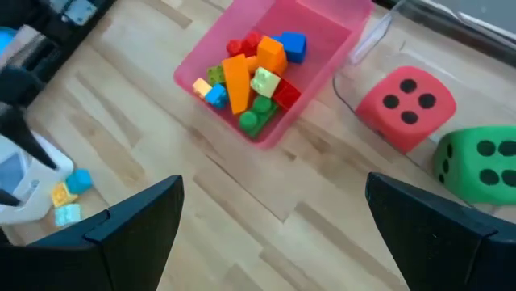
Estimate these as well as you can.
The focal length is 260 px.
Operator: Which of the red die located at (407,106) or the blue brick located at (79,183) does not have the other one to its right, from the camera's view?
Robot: The red die.
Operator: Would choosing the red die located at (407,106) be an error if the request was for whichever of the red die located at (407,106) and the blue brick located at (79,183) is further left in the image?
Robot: Yes.
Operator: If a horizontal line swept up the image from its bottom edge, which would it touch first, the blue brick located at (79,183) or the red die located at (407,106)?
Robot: The blue brick.
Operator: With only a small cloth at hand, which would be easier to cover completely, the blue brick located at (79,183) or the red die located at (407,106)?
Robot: The blue brick.
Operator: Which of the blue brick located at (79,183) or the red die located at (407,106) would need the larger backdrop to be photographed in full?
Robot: The red die.
